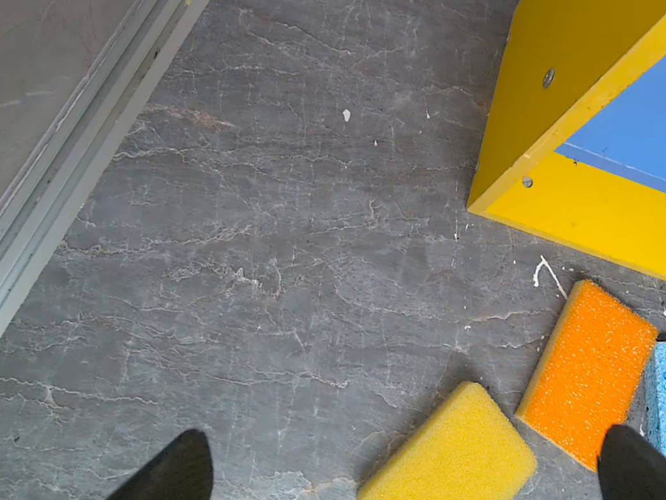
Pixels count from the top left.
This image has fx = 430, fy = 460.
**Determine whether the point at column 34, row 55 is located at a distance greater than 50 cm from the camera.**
nope

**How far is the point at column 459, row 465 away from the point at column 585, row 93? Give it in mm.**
Around 239 mm.

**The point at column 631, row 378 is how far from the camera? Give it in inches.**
That's 12.0 in.

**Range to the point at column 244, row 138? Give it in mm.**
About 363 mm.

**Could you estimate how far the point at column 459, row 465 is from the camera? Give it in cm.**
Somewhere near 29.4 cm.

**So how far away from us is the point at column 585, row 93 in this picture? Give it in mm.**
166 mm, roughly.

